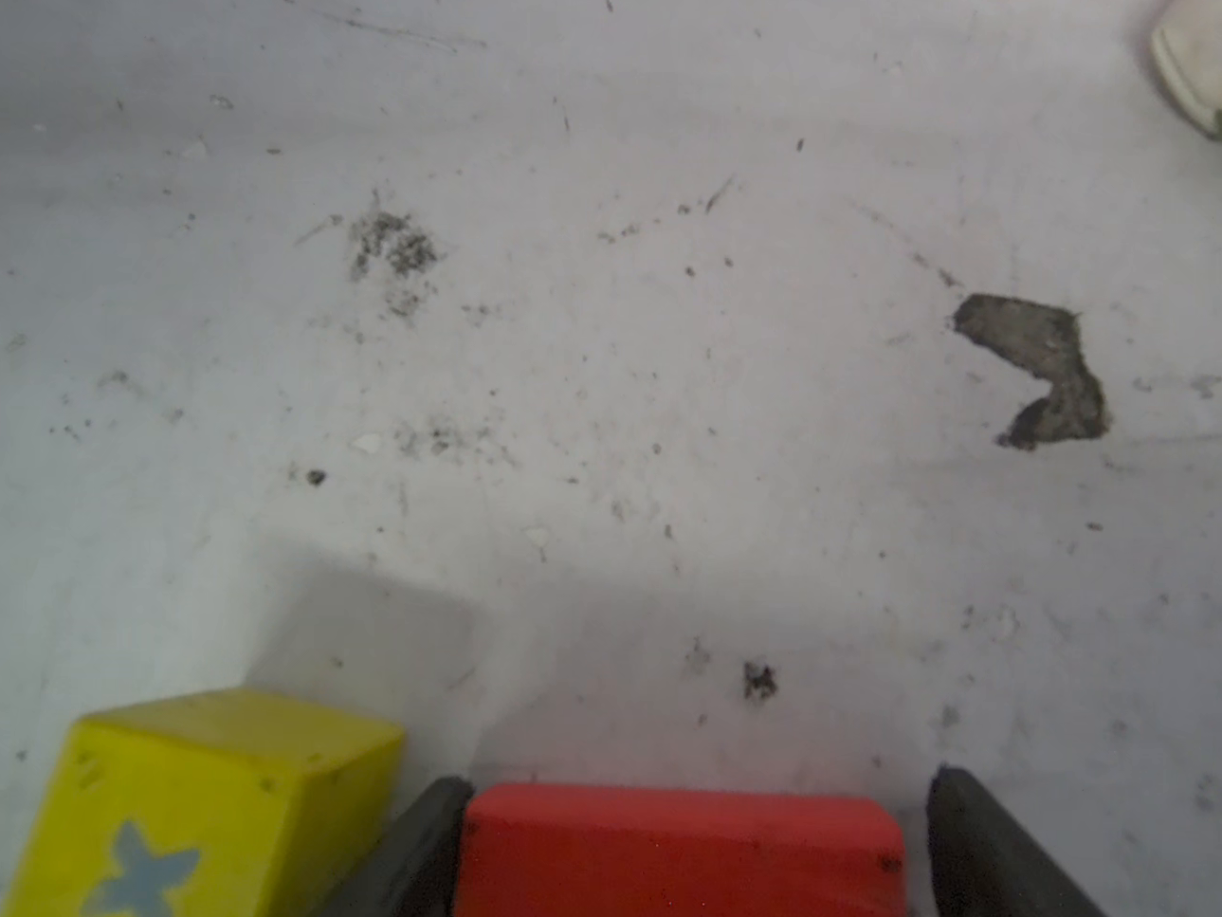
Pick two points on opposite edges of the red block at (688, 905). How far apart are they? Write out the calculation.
Real size ~ 5.8 cm
Opposite edges: (455, 905), (905, 905)
Size in the image = 905 - 455 = 450 px
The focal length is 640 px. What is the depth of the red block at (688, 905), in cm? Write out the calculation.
Depth = focal length * real size / size in the image = 640 * 5.8 / 450 = 8.2 cm
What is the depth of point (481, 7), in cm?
13.5
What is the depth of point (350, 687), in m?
0.10
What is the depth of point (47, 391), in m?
0.12
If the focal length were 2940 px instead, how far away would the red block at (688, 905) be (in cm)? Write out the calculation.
Depth = focal length * real size / size in the image = 2940 * 5.8 / 450 = 37.9 cm
